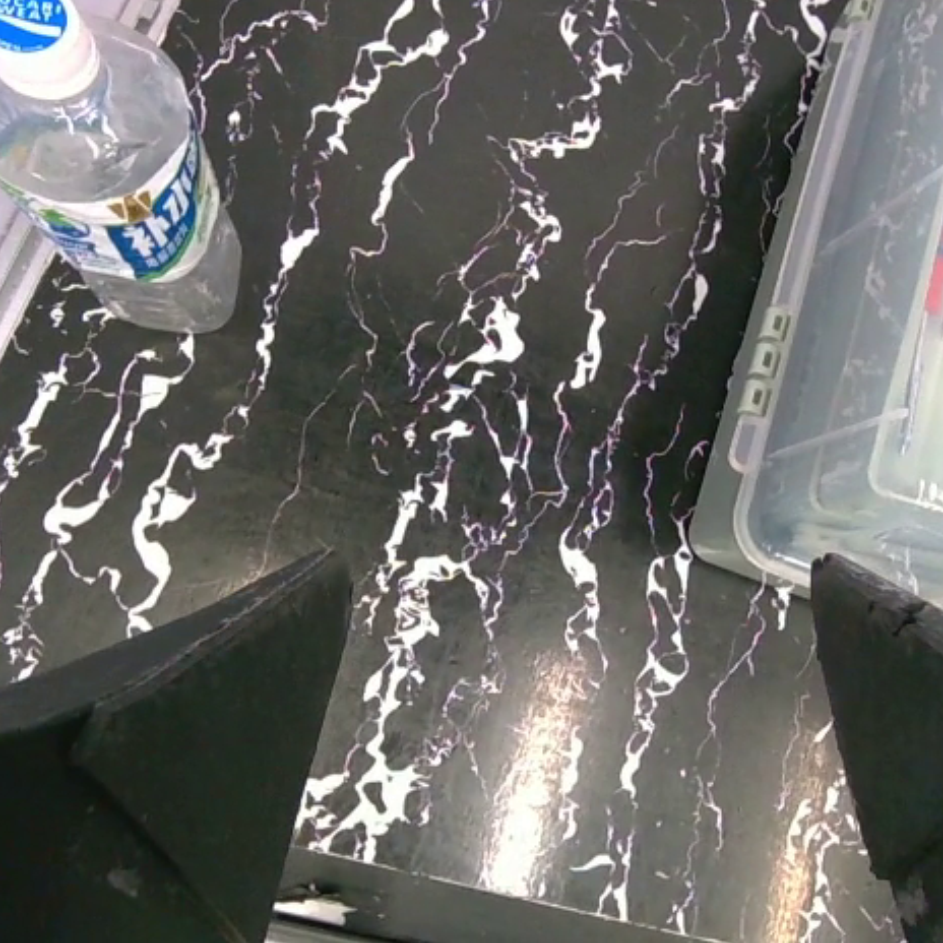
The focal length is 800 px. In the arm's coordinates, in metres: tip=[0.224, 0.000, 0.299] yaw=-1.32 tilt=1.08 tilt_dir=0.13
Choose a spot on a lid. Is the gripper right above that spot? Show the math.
Lid: pixel (35, 39)
Where the gripper would land: (453, 605)
Gap right in the picture ~ -0.149 m
Gap up in the picture ~ 0.159 m
Picture right, in the arm's axes = (cos(yaw), sin(yaw)) = (cos(-1.32), sin(-1.32)) = (0.248, -0.969)
Picture up, in the arm's axes = (-sin(yaw), cos(yaw)) = (0.969, 0.248)
Move = gap right * picture right + gap up * picture up = -0.149 * (0.248, -0.969) + 0.159 * (0.969, 0.248) = (0.117, 0.184) m
Goal = tip + move = (0.224, 0.000) + (0.117, 0.184) = (0.341, 0.184) m
Distance to move = sqrt(0.117**2 + 0.184**2) = 0.218 m
Lined up (within 0.02 m)? 0.218 >= 0.02, so no
